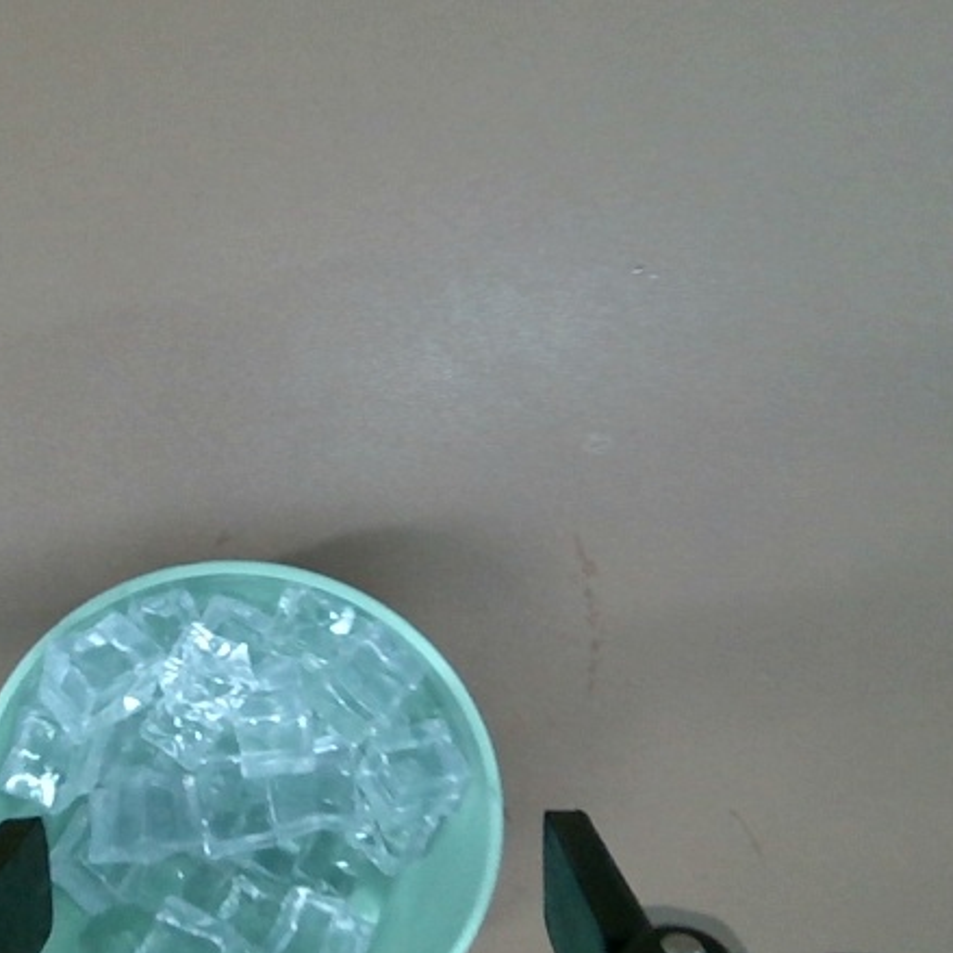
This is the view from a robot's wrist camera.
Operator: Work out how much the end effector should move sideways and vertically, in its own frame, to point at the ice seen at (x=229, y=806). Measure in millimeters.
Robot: Left: 22 millimeters, down: 24 millimeters.
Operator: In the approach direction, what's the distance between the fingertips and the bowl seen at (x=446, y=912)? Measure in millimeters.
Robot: About 49 millimeters.
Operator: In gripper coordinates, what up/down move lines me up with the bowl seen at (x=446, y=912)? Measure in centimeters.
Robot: Down: 4.7 centimeters.
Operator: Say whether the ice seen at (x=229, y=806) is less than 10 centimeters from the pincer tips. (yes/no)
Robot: Yes.
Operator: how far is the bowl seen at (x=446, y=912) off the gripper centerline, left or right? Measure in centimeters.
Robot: Right: 3.6 centimeters.
